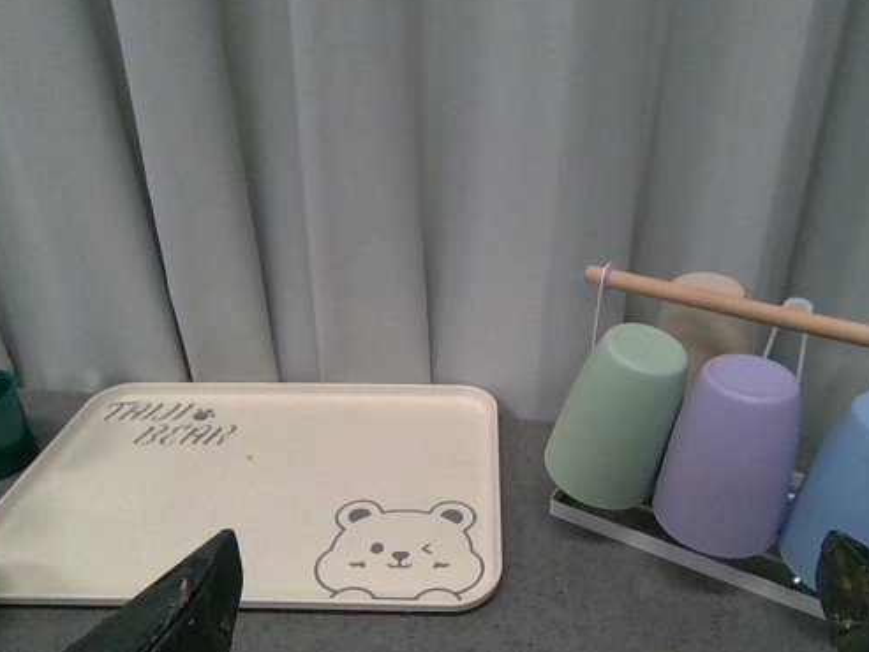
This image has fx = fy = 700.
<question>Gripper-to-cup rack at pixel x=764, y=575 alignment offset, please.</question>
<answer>Right by 0.190 m and down by 0.261 m</answer>
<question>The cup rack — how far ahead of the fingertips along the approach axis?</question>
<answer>0.257 m</answer>
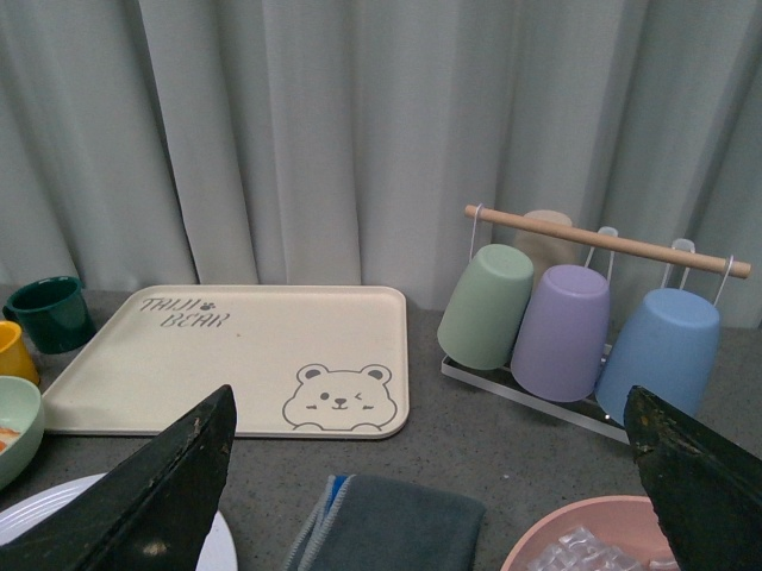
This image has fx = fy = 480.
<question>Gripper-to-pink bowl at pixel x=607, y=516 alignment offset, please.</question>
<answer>Right by 0.130 m and down by 0.193 m</answer>
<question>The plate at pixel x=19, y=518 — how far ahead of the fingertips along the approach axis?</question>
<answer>0.148 m</answer>
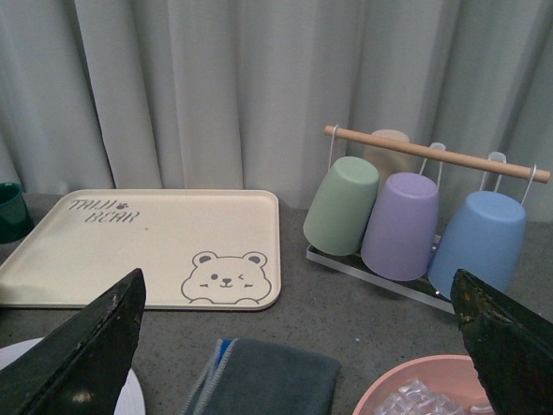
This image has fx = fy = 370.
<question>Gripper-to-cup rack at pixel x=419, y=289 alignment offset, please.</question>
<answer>Right by 0.187 m and down by 0.260 m</answer>
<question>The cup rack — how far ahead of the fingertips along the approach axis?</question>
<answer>0.262 m</answer>
